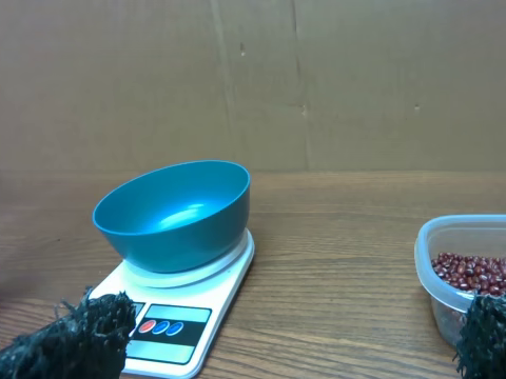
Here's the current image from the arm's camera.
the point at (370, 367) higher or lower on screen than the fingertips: lower
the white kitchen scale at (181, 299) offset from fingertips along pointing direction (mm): 188
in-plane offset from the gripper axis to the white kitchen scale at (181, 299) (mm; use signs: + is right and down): -120, 169
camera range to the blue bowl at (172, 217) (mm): 439
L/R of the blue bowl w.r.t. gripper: left
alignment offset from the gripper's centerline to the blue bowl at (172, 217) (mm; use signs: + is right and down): -169, 145
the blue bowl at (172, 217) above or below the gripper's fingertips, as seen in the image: above
